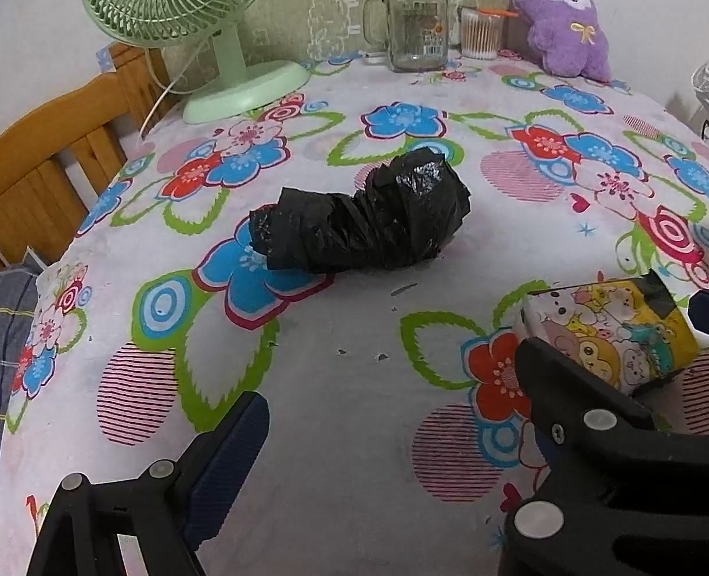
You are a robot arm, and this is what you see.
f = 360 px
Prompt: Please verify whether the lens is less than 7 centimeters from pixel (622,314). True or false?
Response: False

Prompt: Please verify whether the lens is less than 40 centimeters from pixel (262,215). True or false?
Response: True

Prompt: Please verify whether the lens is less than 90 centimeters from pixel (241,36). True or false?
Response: True

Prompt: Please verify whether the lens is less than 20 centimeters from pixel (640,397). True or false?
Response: True

